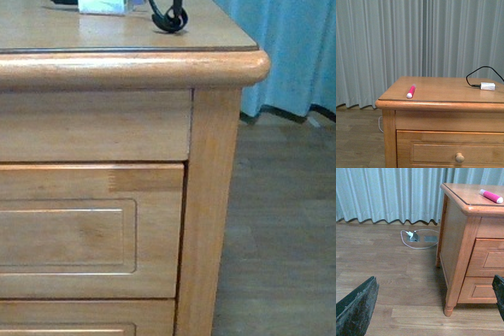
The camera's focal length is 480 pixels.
If I'm looking through this camera, how far away is the wooden cabinet at (208, 212) (meters)?
Answer: 0.417 m.
the depth at the surface at (140, 75) (meters)?
Answer: 0.344 m.
Identify whichever of the surface at (157, 264) and the surface at (333, 112) lies farther from the camera.
Answer: The surface at (333, 112).
Which of the surface at (69, 7) or the surface at (249, 8) is the shorter distance from the camera?
Answer: The surface at (69, 7).
What distance separates the surface at (194, 189) from the camera (meters)?
Answer: 0.405 m.
Depth of the surface at (67, 257) from the viewer (meters)?
Answer: 0.425 m.
distance from the wooden cabinet at (208, 212) to the surface at (333, 112) (meters)?
Answer: 1.217 m.
